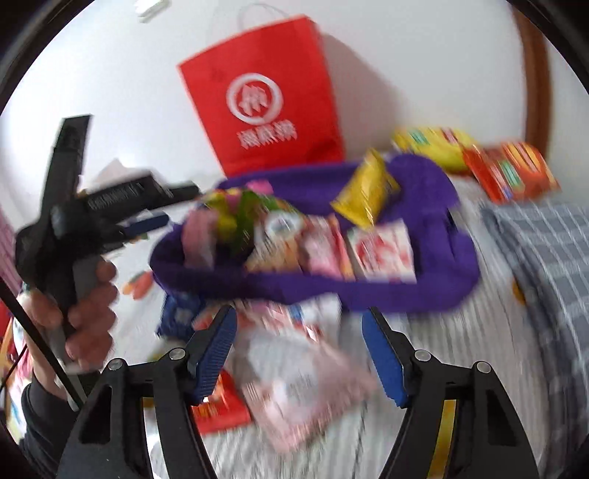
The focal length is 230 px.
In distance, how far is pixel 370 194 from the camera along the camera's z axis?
22.6cm

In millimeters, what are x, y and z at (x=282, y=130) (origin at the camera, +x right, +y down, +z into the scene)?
(-26, -187, 317)

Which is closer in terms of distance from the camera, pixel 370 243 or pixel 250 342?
pixel 250 342

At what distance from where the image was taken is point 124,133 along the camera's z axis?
0.442m

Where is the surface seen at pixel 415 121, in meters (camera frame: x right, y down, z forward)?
(0.229, -0.258, 0.352)

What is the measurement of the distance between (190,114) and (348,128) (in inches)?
13.95

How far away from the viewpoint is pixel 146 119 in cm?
41.5

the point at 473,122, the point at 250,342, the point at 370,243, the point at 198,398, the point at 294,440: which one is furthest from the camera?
the point at 473,122

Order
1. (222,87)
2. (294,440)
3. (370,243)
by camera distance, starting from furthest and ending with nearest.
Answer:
(222,87) > (370,243) > (294,440)

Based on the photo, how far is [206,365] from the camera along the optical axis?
6.9 cm

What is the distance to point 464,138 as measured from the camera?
284 millimetres

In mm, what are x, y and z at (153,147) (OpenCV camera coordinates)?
(-400, -283, 480)

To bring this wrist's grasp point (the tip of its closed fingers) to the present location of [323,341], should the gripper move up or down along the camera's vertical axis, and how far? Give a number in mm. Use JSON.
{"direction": "down", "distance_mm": 30}

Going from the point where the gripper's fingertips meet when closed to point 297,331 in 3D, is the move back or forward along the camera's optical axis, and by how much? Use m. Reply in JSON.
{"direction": "forward", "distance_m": 0.032}

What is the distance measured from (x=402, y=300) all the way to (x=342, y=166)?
21.4cm

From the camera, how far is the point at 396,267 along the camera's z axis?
17.4cm

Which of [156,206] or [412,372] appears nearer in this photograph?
[412,372]

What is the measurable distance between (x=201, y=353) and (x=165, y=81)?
573 millimetres

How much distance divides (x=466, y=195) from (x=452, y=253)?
0.174 meters

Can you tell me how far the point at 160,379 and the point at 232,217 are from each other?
0.690 ft

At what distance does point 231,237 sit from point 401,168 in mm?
234

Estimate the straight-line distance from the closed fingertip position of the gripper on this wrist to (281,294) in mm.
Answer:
45

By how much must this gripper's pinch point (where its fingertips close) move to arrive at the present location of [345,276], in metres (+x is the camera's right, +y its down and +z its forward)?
(0.033, -0.018, 0.037)

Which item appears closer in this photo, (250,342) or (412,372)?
(412,372)

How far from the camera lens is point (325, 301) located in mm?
164

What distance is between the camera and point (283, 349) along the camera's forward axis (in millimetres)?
163

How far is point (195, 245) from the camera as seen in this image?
0.230 metres
